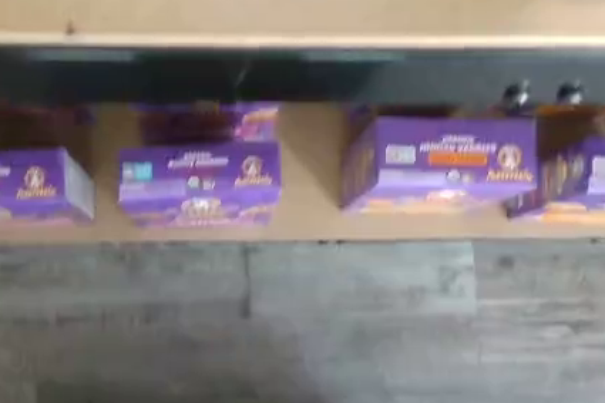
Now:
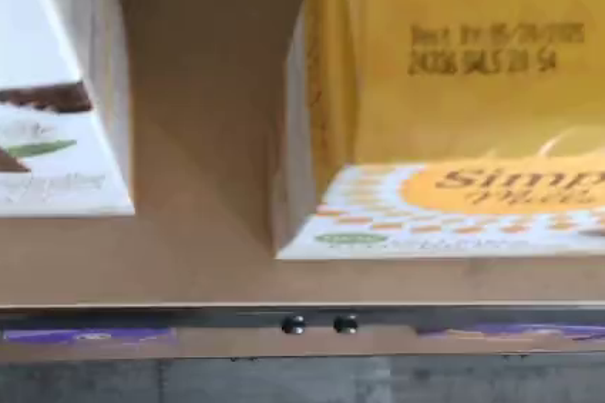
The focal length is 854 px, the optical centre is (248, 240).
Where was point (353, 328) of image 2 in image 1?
[580, 94]
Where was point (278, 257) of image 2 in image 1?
out of view
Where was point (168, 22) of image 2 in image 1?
out of view
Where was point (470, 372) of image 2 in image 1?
[554, 260]
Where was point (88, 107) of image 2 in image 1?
out of view
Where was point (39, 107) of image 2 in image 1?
out of view
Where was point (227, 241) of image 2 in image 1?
out of view
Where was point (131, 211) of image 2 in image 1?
out of view
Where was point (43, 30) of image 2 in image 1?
out of view
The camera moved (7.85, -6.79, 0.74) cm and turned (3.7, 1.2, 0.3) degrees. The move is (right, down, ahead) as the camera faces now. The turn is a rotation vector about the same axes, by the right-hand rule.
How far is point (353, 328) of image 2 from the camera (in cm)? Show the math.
Match in image 1: (580, 94)
Lens distortion: small
Without the rotation = (580, 94) rotated by (-3.7, -1.2, -0.3) degrees = (556, 149)
Disparity in x = 556 − 353 = 203 px
Pixels from centre = 556 − 248 = 308 px
Depth = (focal length × move right − pixels from centre × move ahead) / disparity = (854 × 7.85 − 308 × 0.74) / 203 = (6703.9 − 227.92) / 203 = 6475.98 / 203 = 31.9 cm
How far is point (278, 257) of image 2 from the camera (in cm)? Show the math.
Match in image 1: out of view, so can't triangulate
Depth ≈ 27.2 cm
